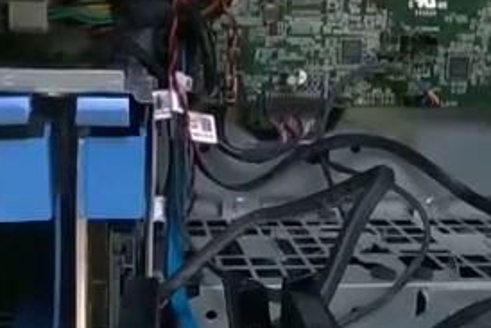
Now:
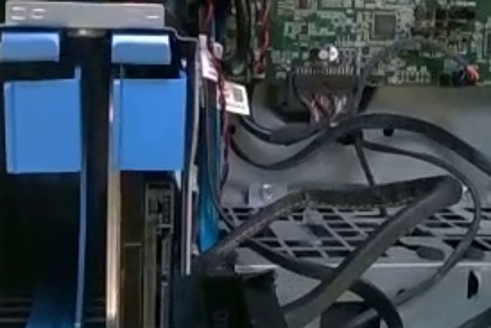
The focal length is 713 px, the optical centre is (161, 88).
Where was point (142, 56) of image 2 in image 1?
[103, 119]
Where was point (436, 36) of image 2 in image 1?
[400, 60]
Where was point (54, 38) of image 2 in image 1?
[24, 102]
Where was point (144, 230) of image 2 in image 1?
[109, 268]
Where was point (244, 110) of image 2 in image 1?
[212, 138]
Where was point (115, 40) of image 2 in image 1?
[79, 104]
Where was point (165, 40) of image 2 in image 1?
[125, 103]
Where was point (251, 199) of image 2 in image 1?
[225, 212]
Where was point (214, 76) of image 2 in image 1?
[181, 110]
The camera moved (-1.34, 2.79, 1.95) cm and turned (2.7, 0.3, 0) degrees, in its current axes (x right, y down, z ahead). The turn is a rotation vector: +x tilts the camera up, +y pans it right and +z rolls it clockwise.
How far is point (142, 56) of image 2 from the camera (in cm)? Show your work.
Same point in image 1: (103, 119)
Lens distortion: small
Corrected for the turn = (103, 119) rotated by (-2.7, -0.3, 0) degrees = (99, 153)
Disparity in y = 153 - 56 = 97 px
Pixels from centre = 153 - 88 = 65 px
Depth = (focal length × move down - pixels from centre × move ahead) / disparity = (713 × 2.79 - 65 × 1.95) / 97 = (1989.27 - 126.75) / 97 = 1862.52 / 97 = 19.2 cm
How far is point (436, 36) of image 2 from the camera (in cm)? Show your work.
Same point in image 1: (400, 60)
Lens distortion: small
Corrected for the turn = (400, 60) rotated by (-2.7, -0.3, 0) degrees = (396, 94)
Disparity in y = 94 - 36 = 58 px
Pixels from centre = 94 - 88 = 6 px
Depth = (focal length × move down - pixels from centre × move ahead) / disparity = (713 × 2.79 - 6 × 1.95) / 58 = (1989.27 - 11.7) / 58 = 1977.57 / 58 = 34.1 cm
